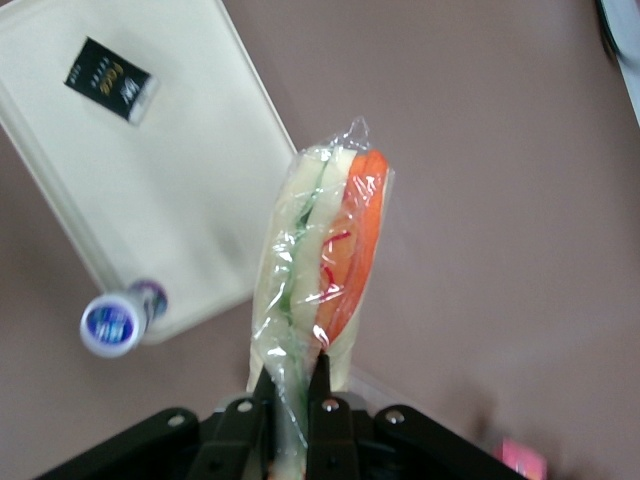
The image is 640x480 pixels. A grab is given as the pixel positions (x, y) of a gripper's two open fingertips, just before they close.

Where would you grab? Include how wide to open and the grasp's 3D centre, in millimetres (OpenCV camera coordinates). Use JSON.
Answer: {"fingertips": [[101, 116], [133, 53]], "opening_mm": 75, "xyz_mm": [-221, -166, 408]}

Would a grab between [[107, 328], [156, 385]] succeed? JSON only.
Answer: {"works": false, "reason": "finger_hits_object"}

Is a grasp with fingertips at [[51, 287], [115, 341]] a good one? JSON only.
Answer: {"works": false, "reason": "finger_hits_object"}

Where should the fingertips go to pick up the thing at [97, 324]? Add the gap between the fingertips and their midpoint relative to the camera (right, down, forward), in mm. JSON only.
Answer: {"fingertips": [[100, 286], [148, 346]], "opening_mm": 79, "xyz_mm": [-205, 78, 393]}

